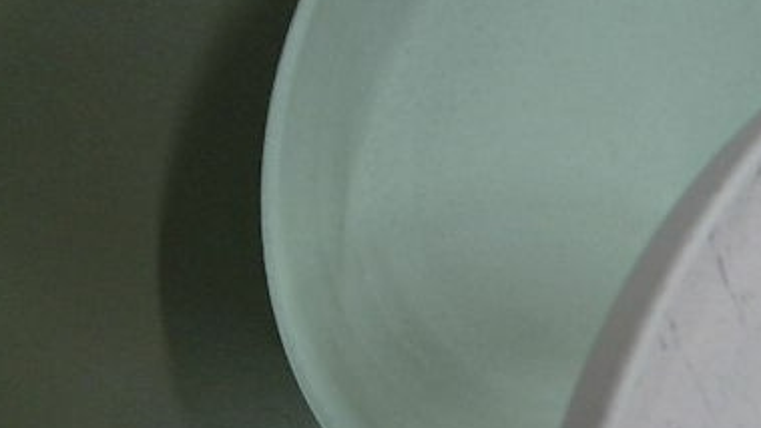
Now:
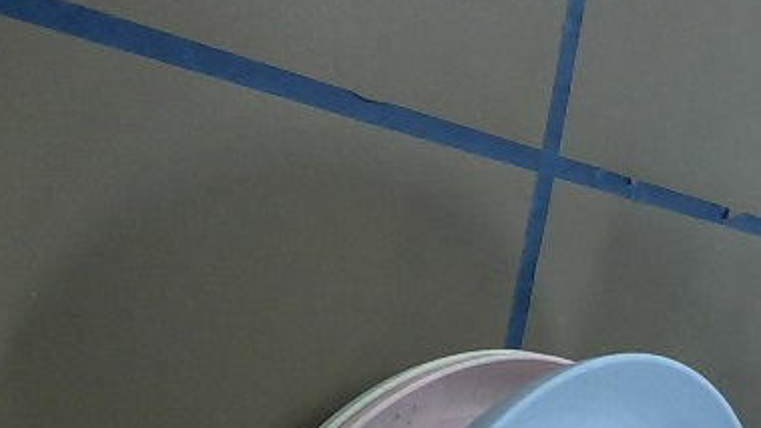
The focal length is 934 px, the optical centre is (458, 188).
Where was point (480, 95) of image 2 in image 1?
out of view
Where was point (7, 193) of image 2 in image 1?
out of view
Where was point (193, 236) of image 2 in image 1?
out of view
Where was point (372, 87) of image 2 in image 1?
out of view
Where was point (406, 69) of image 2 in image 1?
out of view
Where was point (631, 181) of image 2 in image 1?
out of view
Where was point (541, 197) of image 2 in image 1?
out of view
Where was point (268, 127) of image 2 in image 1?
out of view
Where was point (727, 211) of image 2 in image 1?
out of view
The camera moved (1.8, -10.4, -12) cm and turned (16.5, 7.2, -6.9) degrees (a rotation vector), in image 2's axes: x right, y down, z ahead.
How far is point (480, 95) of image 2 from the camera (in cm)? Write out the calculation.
Same point in image 1: out of view, so can't triangulate
Depth ≈ 38.8 cm
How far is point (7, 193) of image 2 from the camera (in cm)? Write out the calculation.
Same point in image 1: out of view, so can't triangulate
Depth ≈ 28.6 cm
